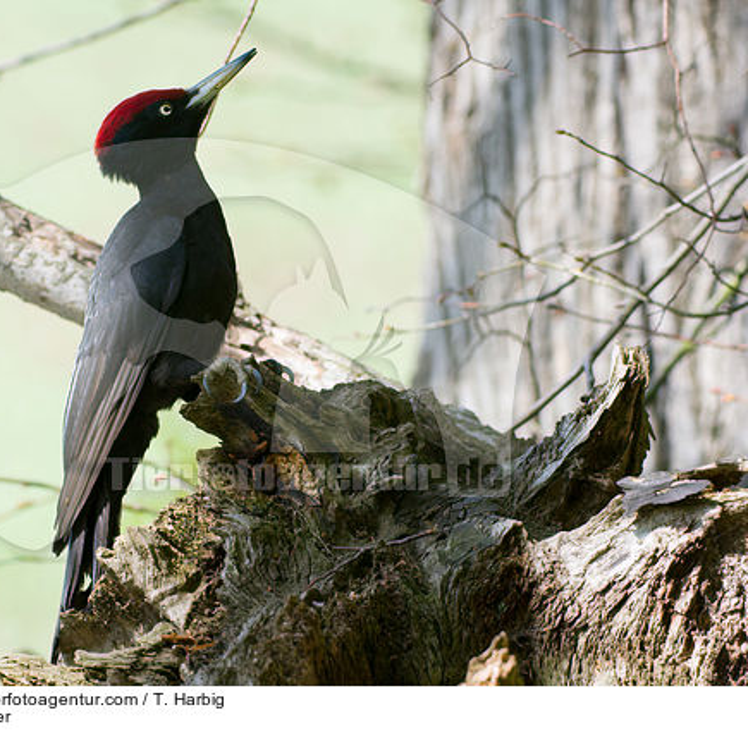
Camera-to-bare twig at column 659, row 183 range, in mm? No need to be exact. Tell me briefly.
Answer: 1118 millimeters from the camera.
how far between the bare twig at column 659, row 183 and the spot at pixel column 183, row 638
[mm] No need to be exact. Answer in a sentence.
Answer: I get 527 millimeters.
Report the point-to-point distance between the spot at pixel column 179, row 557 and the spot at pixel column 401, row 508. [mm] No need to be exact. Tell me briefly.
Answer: approx 155 millimeters
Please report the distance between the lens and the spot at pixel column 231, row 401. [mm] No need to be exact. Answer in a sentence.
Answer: The spot at pixel column 231, row 401 sits about 944 millimeters away.
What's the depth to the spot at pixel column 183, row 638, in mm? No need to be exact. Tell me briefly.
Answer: 892 millimeters from the camera.
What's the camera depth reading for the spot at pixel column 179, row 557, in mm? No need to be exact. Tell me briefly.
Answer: Depth: 924 millimeters.
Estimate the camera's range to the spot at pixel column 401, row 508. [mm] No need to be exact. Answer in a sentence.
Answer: That's 967 millimeters.
